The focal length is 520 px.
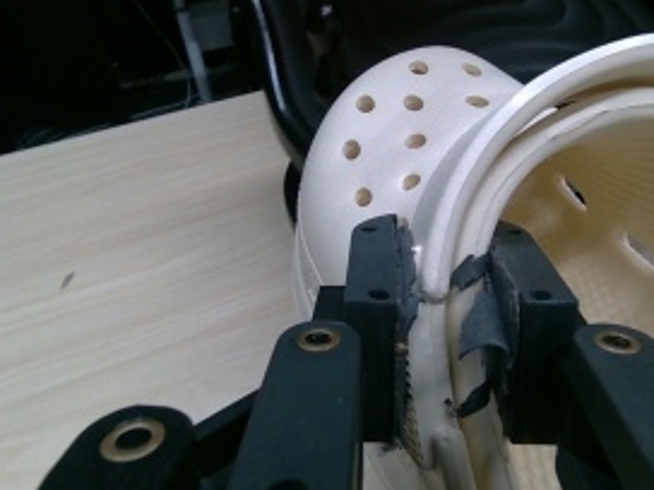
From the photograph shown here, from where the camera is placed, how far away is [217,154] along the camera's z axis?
0.490 m

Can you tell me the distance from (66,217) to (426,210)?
408 millimetres

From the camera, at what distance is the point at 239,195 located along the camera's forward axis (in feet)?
1.432

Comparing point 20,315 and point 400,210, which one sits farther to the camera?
point 20,315

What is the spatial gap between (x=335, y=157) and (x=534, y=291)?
0.095 meters

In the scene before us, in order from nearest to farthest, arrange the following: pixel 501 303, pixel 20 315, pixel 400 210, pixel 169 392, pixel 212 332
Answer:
pixel 501 303 → pixel 400 210 → pixel 169 392 → pixel 212 332 → pixel 20 315

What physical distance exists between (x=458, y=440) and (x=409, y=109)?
0.116 metres

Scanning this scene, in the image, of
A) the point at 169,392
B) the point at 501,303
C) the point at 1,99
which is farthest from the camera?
the point at 1,99

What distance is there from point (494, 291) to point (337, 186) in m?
0.073

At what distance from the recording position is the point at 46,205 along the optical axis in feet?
1.492

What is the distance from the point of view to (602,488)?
62mm

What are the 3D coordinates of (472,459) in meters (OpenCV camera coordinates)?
(0.023, 0.034, 0.080)

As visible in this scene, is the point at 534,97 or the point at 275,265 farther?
the point at 275,265

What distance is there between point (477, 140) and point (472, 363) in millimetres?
38

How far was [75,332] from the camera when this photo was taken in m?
0.341

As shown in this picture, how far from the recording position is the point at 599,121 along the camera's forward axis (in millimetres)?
89

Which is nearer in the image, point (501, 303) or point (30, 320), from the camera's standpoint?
point (501, 303)

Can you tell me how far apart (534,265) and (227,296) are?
0.935 ft

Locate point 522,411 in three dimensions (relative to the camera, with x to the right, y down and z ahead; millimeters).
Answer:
(29, 25, 75)

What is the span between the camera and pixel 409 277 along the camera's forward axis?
0.291 feet

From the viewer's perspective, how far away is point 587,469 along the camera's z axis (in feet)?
0.213

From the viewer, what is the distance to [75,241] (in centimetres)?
41.3

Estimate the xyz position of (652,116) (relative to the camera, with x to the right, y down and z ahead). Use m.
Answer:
(0.061, -0.024, 0.090)
